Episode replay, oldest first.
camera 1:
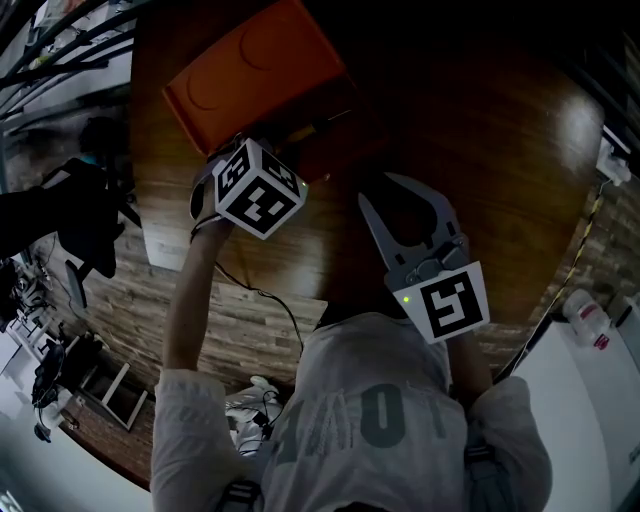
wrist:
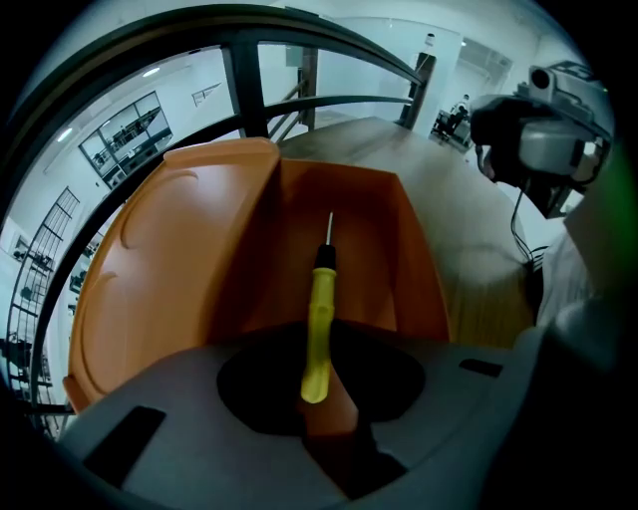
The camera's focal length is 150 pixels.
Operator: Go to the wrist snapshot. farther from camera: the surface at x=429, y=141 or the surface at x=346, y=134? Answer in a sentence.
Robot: That's the surface at x=429, y=141.
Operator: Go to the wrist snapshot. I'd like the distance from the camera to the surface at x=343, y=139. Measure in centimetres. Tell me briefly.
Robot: Depth: 28.1 cm.
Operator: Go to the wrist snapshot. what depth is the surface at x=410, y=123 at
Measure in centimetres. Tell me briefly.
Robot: 99.4 cm.
